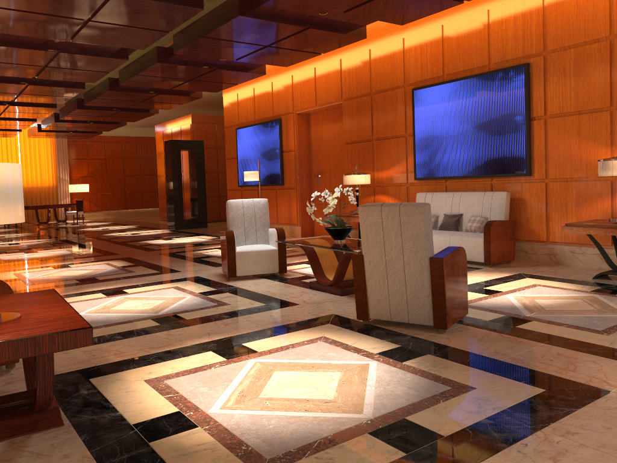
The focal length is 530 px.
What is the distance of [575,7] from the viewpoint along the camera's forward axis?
637 centimetres

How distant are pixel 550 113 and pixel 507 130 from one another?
1.98ft

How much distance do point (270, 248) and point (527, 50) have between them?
13.7ft

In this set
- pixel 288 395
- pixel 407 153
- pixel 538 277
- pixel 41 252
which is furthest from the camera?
pixel 41 252

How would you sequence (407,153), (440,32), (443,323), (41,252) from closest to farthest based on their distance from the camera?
(443,323)
(440,32)
(407,153)
(41,252)

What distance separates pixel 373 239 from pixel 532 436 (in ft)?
6.37

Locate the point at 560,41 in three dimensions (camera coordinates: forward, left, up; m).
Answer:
(6.55, -3.08, 2.06)

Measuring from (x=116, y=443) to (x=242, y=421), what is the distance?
1.86 feet

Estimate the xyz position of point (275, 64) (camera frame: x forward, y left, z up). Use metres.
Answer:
(9.53, 0.59, 2.59)

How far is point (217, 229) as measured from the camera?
574 inches

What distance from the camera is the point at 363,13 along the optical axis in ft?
22.4

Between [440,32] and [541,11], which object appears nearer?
[541,11]

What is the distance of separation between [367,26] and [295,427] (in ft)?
26.6

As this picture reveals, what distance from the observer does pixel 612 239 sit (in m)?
5.88

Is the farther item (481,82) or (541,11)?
(481,82)

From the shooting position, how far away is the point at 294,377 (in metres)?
3.12

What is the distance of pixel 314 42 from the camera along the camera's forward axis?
813 cm

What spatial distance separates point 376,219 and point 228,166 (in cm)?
1020

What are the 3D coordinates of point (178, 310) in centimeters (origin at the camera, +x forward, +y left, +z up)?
(495, 120, -93)

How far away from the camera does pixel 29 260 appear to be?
9215 millimetres

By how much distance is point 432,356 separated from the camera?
3400 millimetres

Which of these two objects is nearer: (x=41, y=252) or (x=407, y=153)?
(x=407, y=153)

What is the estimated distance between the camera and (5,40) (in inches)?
305
